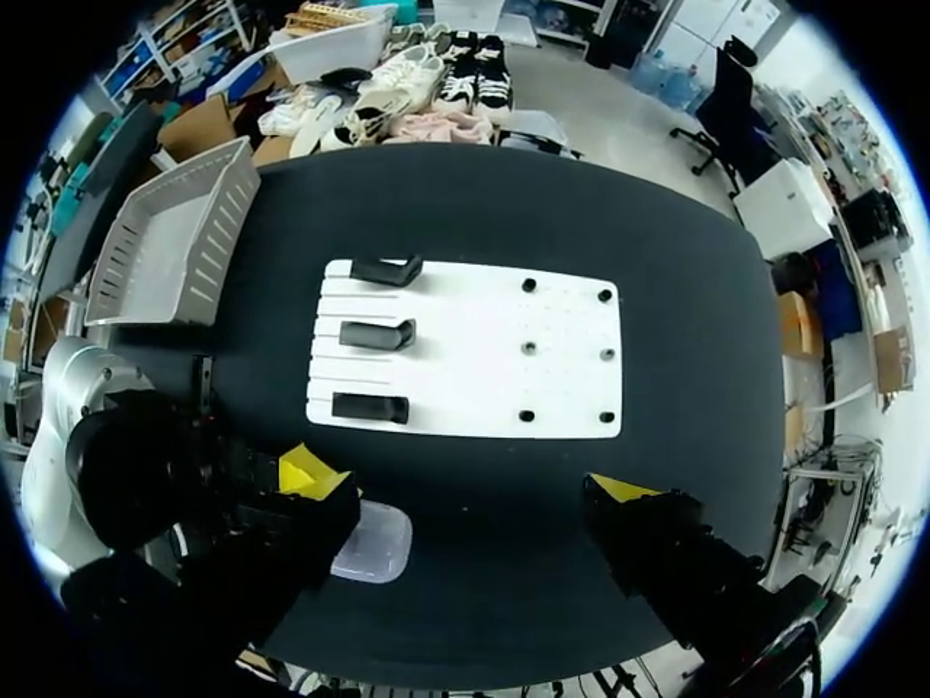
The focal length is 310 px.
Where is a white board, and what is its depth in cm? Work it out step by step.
Pixel: (470, 374)
Endpoints: (462, 435), (474, 265)
Size in the image = √((474 − 462)² + (435 − 265)²) = 170 px
Real size ≈ 15.7 cm
Distance = focal length × real size ÷ size in the image = 310 × 15.7 ÷ 170 = 28.6 cm
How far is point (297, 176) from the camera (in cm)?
29.7
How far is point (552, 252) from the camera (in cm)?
30.1
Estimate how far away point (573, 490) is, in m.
0.269
